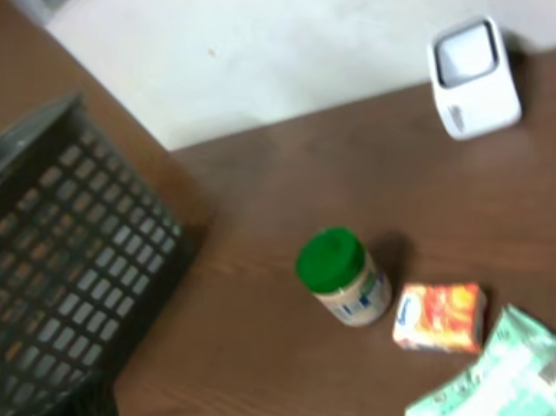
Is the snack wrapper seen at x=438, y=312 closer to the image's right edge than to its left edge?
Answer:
yes
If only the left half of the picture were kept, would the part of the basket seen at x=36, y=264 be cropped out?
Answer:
no
